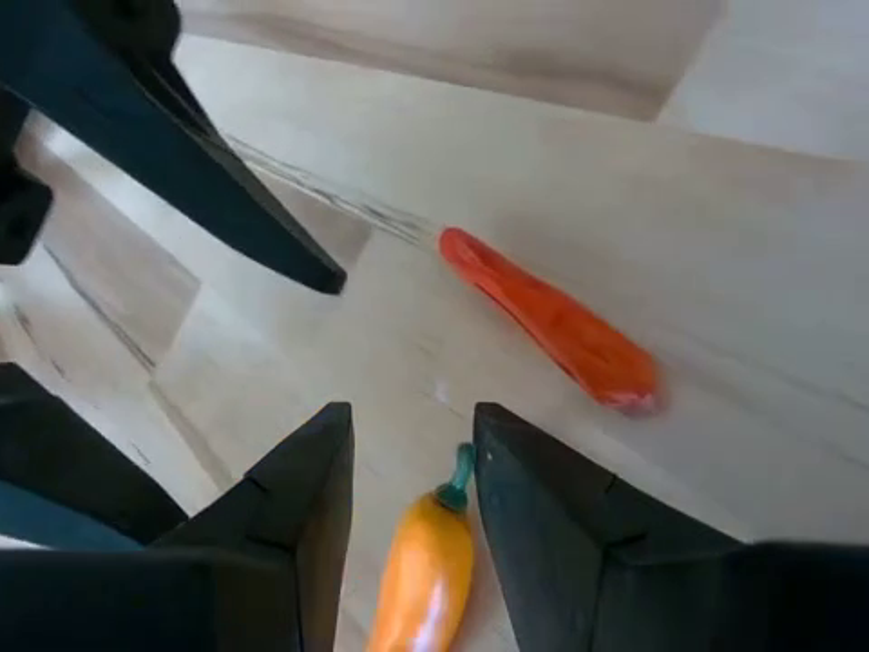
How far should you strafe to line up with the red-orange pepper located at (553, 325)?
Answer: right 2.4 centimetres
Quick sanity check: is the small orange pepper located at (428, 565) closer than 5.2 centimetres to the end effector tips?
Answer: yes
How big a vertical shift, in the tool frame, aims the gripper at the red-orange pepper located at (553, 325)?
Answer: up 2.0 centimetres
